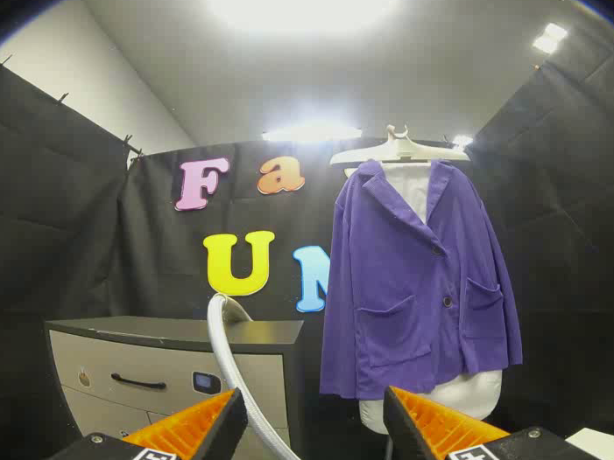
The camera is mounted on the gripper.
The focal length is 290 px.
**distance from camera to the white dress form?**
42.3 cm.

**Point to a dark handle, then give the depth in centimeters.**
<148, 385>, 33.5 cm

